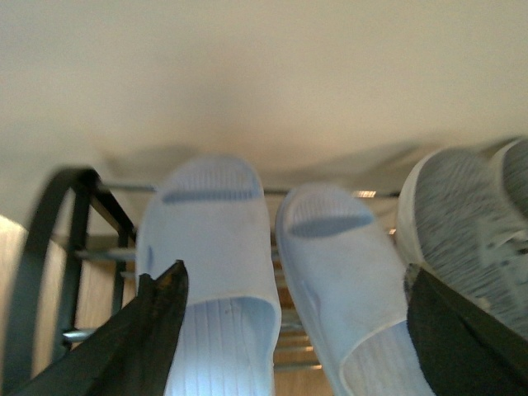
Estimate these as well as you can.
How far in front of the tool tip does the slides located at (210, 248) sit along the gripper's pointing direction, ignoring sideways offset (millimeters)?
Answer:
86
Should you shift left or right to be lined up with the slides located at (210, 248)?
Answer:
left
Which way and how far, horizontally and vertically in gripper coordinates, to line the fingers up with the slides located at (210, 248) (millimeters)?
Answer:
42 to the left / 58 down
